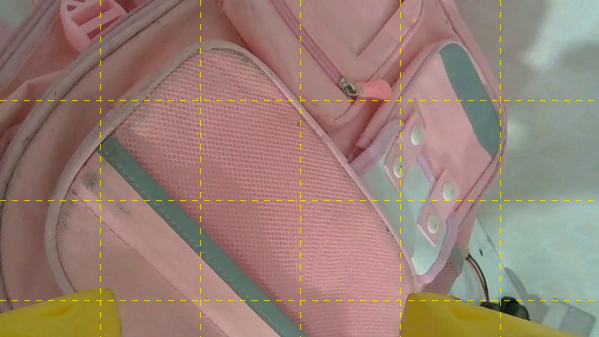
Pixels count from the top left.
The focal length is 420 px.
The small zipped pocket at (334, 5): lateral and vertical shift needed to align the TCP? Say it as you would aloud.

forty-five millimetres right / forty-one millimetres up

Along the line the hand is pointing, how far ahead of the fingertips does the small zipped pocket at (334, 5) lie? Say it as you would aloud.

two hundred twenty-two millimetres

